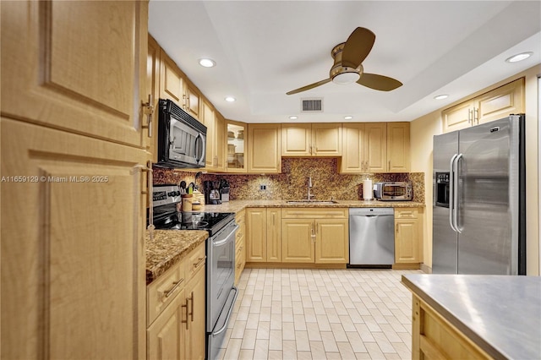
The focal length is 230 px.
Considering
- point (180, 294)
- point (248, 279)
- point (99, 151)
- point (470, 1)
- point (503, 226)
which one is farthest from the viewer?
point (248, 279)

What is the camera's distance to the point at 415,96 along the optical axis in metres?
2.77

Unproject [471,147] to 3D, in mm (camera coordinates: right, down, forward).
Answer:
(1964, -318, 2291)

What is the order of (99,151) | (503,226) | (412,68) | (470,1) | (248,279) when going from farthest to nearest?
(248,279), (412,68), (503,226), (470,1), (99,151)

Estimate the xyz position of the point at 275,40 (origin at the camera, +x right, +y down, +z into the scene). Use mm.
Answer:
(40, -1207, 2021)

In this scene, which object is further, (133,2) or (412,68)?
(412,68)

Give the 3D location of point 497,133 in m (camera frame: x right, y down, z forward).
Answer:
(1.97, -0.40, 2.03)

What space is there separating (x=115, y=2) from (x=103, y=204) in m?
0.54

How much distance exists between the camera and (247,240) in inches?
133

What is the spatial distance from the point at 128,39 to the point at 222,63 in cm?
138

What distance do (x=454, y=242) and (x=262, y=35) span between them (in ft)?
9.23

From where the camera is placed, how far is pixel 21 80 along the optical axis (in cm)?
39

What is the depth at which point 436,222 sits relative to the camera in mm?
2826

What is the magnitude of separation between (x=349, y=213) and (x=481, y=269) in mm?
1482

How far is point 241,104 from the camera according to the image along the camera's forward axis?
9.66 ft

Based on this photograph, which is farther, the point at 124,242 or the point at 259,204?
the point at 259,204

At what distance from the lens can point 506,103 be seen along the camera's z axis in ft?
6.86

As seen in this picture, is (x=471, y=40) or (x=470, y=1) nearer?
(x=470, y=1)

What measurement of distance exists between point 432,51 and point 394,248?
2.48 metres

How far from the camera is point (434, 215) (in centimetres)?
287

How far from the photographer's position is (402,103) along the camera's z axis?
3.03m

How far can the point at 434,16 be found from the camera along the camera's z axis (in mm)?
1746

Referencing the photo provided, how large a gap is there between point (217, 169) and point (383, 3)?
2.39m
